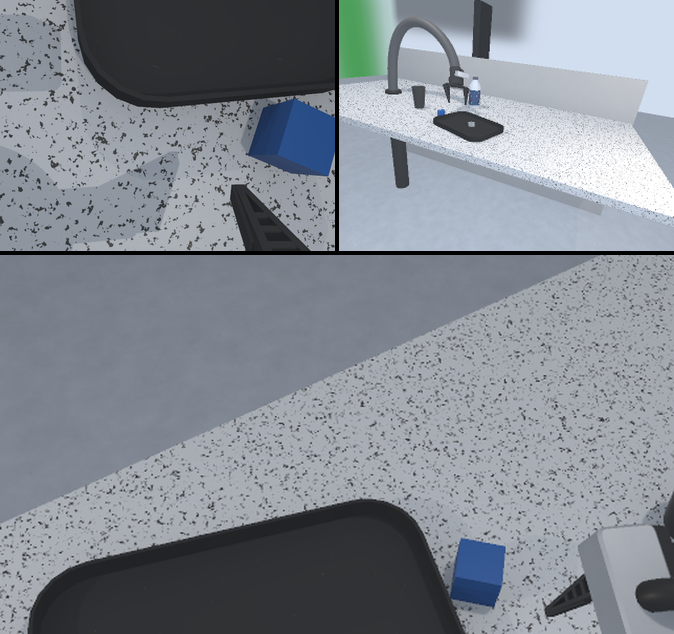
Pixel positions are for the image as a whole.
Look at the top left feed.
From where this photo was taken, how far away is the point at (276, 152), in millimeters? 164
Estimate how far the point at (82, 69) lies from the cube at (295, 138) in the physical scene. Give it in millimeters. 119
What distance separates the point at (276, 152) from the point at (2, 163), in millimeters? 140
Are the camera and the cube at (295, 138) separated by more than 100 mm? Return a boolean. true
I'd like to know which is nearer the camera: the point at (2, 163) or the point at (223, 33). point at (2, 163)
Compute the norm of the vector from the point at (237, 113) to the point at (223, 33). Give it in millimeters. 49
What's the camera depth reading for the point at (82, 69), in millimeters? 174
